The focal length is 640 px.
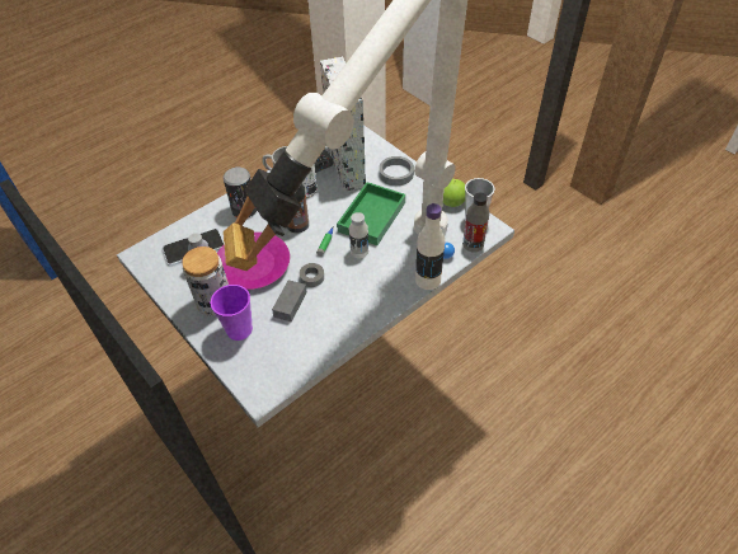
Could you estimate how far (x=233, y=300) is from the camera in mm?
1383

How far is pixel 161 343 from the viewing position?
234.0 cm

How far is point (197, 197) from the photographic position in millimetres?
2832

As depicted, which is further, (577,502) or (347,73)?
(577,502)

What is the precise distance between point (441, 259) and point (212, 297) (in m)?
0.50

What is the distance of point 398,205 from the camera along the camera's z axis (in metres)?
1.61

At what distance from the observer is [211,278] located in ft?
4.40

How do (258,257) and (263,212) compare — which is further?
(258,257)

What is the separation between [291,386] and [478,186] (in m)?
0.67

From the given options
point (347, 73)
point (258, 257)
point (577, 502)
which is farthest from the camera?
point (577, 502)

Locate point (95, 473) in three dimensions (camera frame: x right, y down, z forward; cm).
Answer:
(-87.5, 62.8, 202.9)

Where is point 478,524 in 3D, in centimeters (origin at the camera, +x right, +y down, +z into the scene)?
(32.6, 73.8, 190.5)

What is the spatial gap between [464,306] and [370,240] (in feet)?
3.12

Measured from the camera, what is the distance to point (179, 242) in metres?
1.57

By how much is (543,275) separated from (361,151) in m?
1.19

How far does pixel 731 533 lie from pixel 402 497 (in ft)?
3.17

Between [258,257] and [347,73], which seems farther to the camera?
[258,257]

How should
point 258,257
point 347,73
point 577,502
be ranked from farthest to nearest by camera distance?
point 577,502
point 258,257
point 347,73

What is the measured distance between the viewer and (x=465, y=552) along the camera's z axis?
73.02 inches

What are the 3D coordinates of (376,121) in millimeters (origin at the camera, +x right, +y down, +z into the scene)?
(33, -697, 2862)

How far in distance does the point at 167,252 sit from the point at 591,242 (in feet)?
5.76

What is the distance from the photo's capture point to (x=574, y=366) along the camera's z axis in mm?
2243

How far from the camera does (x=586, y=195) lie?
9.101 feet
